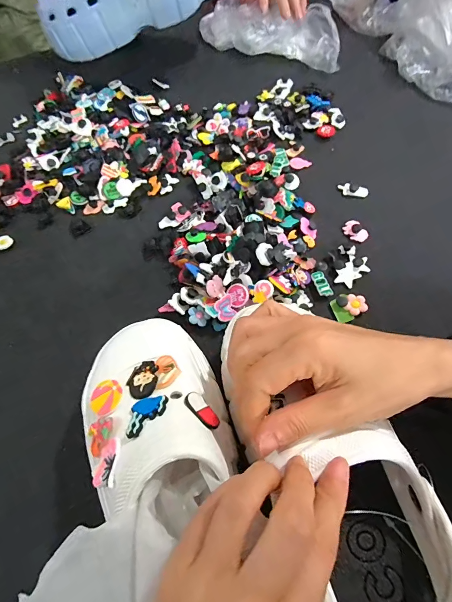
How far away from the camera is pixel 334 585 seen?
20.6cm

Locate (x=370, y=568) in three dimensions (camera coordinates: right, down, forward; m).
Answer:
(0.089, 0.165, 0.212)

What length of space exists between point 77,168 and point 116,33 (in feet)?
0.68

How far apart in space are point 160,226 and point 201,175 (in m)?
0.09

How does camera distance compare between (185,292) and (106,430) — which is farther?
(185,292)

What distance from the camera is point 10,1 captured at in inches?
57.25

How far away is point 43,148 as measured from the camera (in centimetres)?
49.4

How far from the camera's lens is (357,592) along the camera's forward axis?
206 millimetres

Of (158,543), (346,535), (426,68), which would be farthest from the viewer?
(426,68)

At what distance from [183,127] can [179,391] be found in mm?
416

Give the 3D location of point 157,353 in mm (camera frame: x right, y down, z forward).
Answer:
(-53, 40, 266)

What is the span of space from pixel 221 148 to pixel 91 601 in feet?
1.56

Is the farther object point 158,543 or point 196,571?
point 158,543

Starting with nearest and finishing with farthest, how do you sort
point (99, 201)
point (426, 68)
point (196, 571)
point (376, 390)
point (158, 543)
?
point (196, 571)
point (158, 543)
point (376, 390)
point (99, 201)
point (426, 68)

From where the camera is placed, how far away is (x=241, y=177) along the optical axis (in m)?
0.43

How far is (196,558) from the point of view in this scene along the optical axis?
0.510ft

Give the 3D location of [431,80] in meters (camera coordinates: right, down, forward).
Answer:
(0.304, -0.327, 0.509)

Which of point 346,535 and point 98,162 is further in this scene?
point 98,162

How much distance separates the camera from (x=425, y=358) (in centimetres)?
20.9

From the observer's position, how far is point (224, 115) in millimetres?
511

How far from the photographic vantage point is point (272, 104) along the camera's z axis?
0.52 metres

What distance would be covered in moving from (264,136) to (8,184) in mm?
361

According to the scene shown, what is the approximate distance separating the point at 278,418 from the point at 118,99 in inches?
21.81
